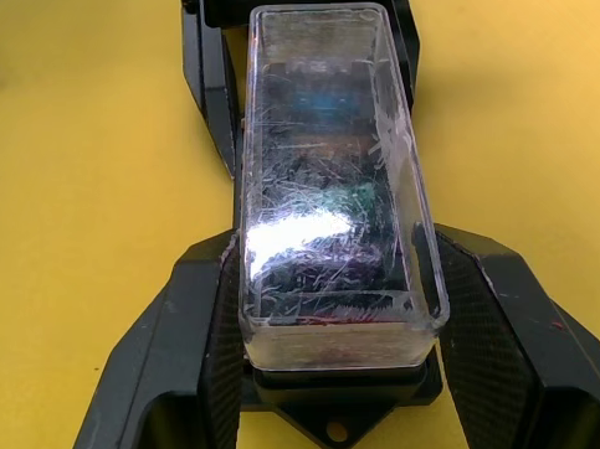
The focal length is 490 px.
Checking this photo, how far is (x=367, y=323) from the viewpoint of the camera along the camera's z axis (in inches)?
3.17

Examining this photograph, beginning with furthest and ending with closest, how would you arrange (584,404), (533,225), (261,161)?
(533,225) → (261,161) → (584,404)

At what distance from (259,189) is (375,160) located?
2.7 centimetres

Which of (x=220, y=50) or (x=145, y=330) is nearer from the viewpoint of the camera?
(x=145, y=330)

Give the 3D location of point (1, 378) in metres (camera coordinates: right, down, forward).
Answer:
(-0.076, 0.039, 0.124)

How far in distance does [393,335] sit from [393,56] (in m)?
0.073

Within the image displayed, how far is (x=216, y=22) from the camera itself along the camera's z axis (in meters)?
0.171

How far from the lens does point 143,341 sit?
6.4 centimetres

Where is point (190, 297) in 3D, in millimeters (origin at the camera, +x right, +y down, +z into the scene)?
(-16, 10, 71)

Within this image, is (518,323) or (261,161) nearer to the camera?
(518,323)

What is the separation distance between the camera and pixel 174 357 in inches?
2.45

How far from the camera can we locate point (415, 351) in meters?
0.089

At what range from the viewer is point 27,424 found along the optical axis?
0.119 m

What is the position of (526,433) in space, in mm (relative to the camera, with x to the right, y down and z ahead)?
(29, 26, 64)

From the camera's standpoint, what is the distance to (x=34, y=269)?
14.0 centimetres

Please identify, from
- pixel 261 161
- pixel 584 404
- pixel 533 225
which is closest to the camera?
pixel 584 404

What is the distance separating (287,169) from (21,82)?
0.131 m

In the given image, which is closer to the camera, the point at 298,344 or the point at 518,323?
the point at 518,323

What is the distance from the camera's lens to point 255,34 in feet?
0.403

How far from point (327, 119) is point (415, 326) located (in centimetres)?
5.6

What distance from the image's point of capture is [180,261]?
80 millimetres

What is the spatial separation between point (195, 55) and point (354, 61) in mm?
62
